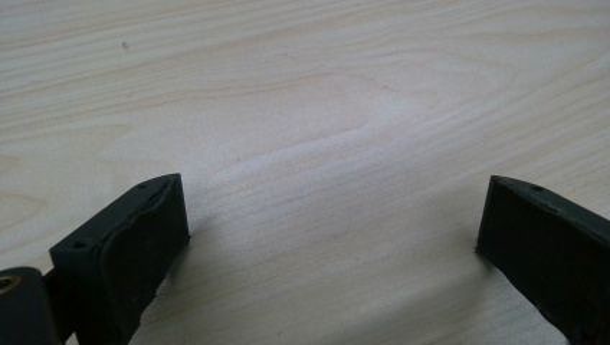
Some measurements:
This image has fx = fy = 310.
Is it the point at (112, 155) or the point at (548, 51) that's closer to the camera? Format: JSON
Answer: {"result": "point at (112, 155)"}
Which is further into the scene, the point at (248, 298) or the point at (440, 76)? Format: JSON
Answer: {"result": "point at (440, 76)"}
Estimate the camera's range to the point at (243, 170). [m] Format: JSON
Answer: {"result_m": 0.112}
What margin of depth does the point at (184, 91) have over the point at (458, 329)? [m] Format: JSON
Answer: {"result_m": 0.038}
